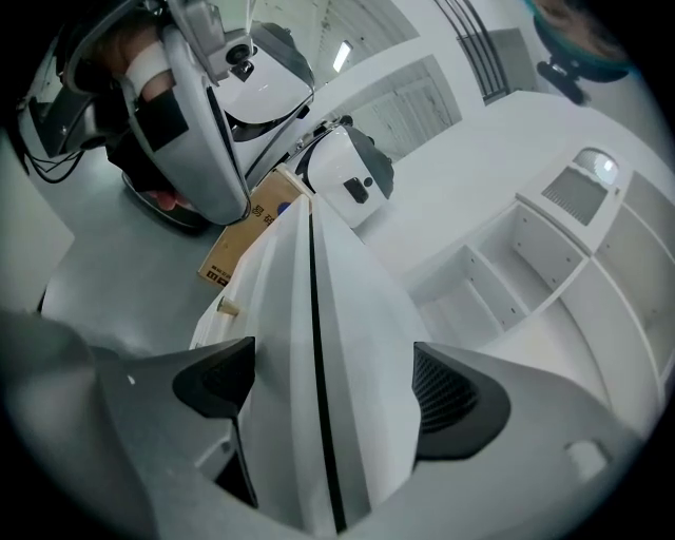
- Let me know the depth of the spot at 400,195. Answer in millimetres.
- 1076 mm
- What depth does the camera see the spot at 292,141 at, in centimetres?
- 115.8 cm
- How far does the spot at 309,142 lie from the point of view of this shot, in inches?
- 33.2 in
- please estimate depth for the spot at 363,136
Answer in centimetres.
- 68.9 cm
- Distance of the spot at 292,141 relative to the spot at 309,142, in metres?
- 0.495 m
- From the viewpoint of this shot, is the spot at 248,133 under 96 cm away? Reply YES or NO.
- YES
